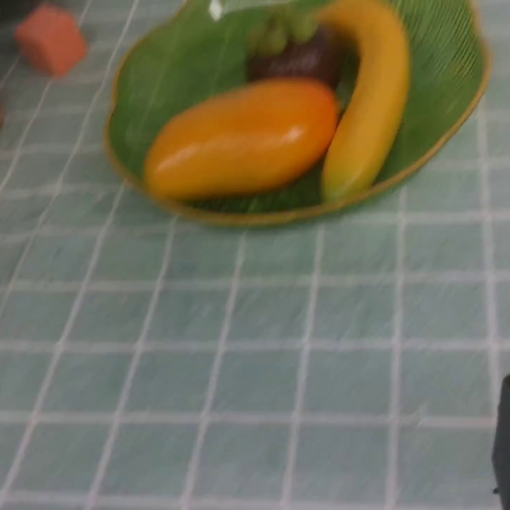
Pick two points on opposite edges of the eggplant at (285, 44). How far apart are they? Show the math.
Physical span ≈ 6.3 cm
Opposite edges: (248, 41), (341, 50)
Span in pixels = √((341 − 248)² + (50 − 41)²) = 93 px
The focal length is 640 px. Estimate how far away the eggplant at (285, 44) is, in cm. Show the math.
Distance = focal length × physical span ÷ span in pixels = 640 × 6.3 ÷ 93 = 43.4 cm
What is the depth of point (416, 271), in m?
0.36
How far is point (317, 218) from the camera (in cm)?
39.3
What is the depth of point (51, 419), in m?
0.35
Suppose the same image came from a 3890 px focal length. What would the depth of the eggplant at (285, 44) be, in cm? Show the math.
Distance = focal length × physical span ÷ span in pixels = 3890 × 6.3 ÷ 93 = 263.5 cm
